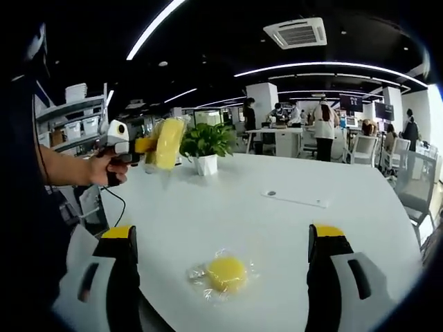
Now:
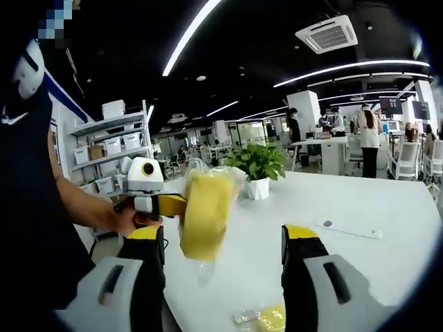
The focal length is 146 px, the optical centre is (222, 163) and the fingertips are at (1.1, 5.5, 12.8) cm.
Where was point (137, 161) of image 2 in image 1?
[114, 122]
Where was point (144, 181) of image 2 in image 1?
[118, 137]
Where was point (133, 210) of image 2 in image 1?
[108, 158]
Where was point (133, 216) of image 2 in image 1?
[106, 166]
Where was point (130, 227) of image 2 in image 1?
[103, 176]
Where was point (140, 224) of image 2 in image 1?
[112, 171]
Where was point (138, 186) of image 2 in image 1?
[114, 140]
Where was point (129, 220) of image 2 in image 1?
[103, 169]
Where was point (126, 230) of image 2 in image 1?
[99, 179]
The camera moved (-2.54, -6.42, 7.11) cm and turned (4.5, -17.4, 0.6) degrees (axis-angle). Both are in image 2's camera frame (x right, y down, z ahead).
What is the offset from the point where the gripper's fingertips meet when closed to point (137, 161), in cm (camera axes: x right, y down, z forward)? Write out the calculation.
Match in image 1: (114, 122)
Lens distortion: too large to triangulate
Depth by eye ≈ 24.0 cm
Right of the camera ≈ -15.9 cm
Down from the camera ≈ -0.4 cm
Offset = (right, down, depth) - fingertips = (-15.9, -0.4, 24.0) - (1.1, 5.5, 12.8) = (-17.0, -5.9, 11.2) cm
Is that point where the fingertips would close? no
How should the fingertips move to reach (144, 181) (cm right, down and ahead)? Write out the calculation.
Match in image 1: (118, 137)
Lens distortion: too large to triangulate
Depth by eye ≈ 23.6 cm
Right of the camera ≈ -14.1 cm
Down from the camera ≈ 3.3 cm
Offset = (right, down, depth) - fingertips = (-14.1, 3.3, 23.6) - (1.1, 5.5, 12.8) = (-15.2, -2.2, 10.8) cm
Is that point where the fingertips would close? no
